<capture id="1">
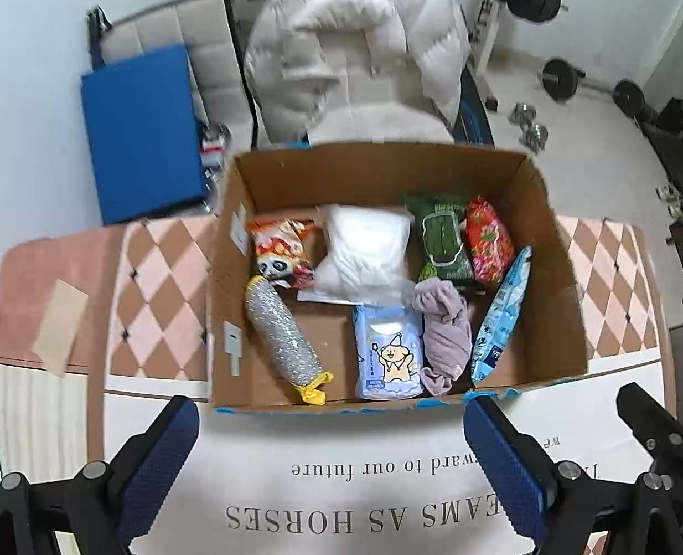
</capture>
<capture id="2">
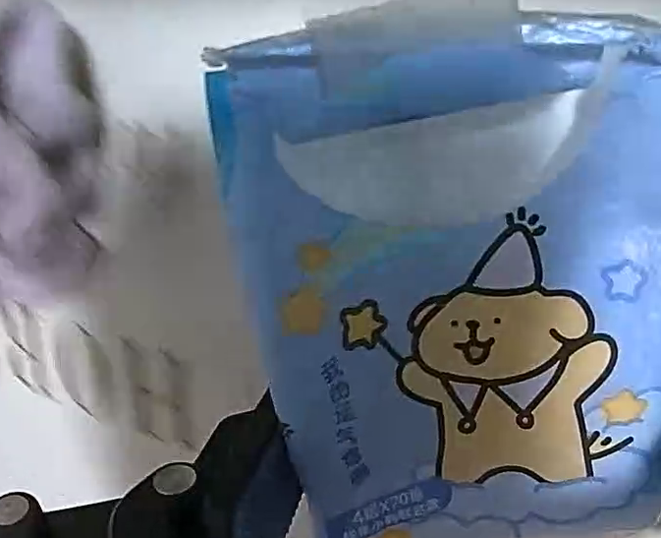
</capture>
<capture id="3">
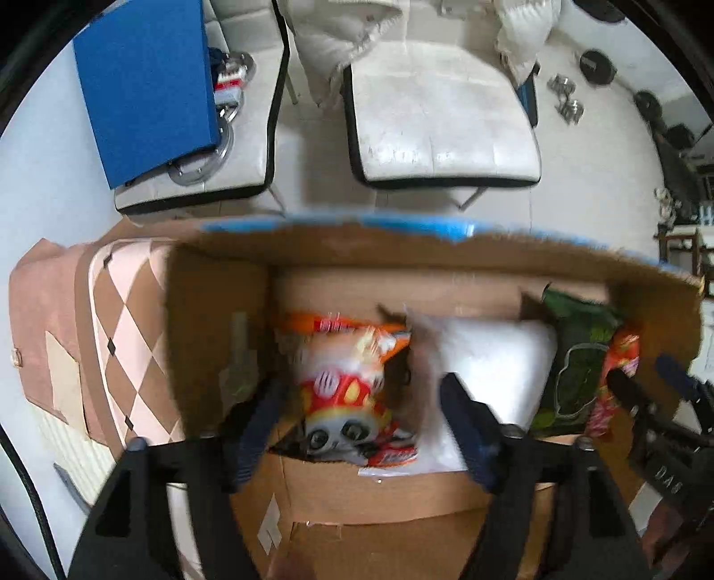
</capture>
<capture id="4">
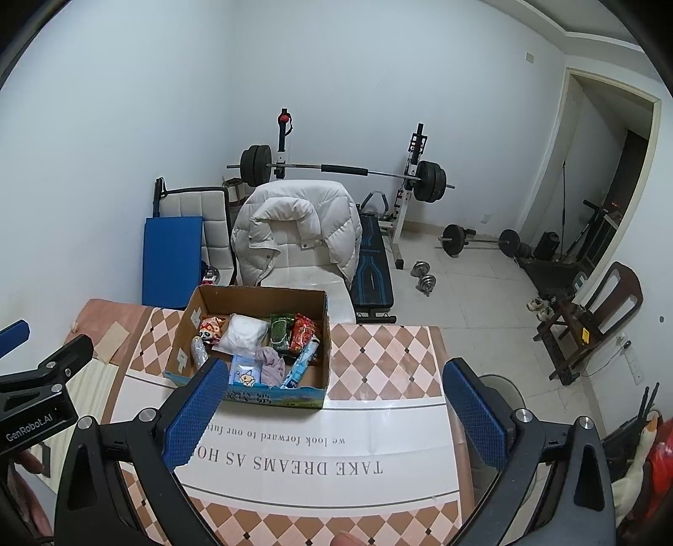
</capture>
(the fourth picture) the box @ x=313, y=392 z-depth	43 cm
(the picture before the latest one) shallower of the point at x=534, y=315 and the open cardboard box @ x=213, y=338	The open cardboard box @ x=213, y=338
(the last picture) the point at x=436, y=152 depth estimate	181 cm
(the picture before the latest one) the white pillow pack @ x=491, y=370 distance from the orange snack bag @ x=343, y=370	7 cm
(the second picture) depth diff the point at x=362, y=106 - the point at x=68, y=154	-5 cm
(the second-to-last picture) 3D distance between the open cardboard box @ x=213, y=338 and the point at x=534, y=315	20 cm
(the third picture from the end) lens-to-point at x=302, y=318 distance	8 cm
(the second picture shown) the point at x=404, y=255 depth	7 cm
